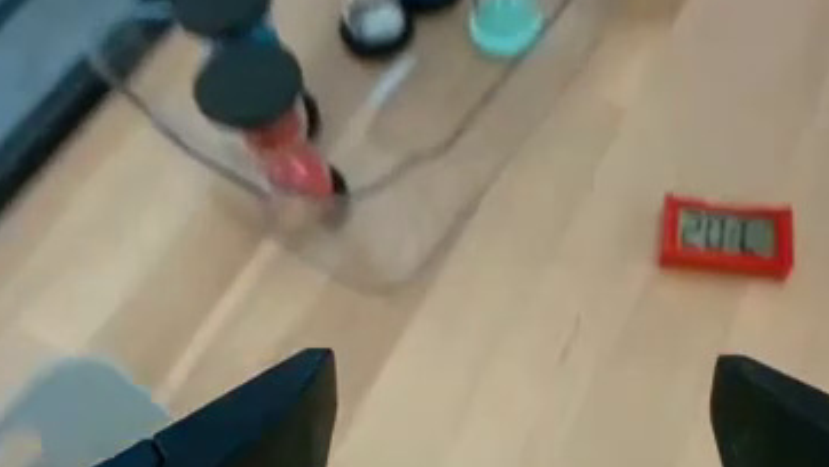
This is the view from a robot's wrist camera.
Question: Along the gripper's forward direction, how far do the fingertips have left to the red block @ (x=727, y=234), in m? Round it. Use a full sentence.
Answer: The forward offset of the red block @ (x=727, y=234) from the gripper's fingertips along the gripper's pointing direction is 0.25 m.

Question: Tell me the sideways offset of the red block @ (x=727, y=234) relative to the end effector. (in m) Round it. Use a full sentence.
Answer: Seen from the wrist camera, the red block @ (x=727, y=234) is offset from the fingertips by 0.13 m right.

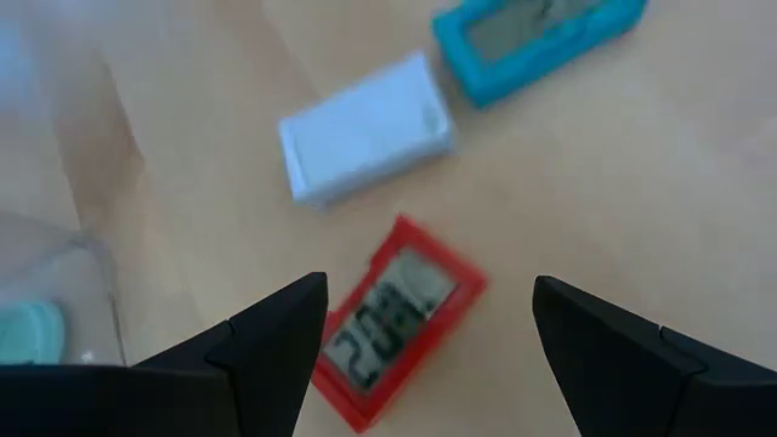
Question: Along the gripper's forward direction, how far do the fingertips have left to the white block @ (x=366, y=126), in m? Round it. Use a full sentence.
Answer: The forward offset of the white block @ (x=366, y=126) from the gripper's fingertips along the gripper's pointing direction is 0.05 m.

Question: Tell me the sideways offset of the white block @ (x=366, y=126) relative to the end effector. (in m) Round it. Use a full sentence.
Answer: Seen from the wrist camera, the white block @ (x=366, y=126) is offset from the fingertips by 0.02 m left.

